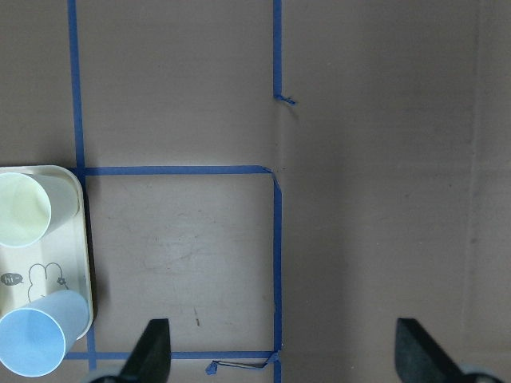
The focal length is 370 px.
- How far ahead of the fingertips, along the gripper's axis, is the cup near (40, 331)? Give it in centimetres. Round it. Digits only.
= 27
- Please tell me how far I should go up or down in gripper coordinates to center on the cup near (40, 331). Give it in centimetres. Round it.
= down by 14
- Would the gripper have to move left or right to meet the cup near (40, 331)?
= left
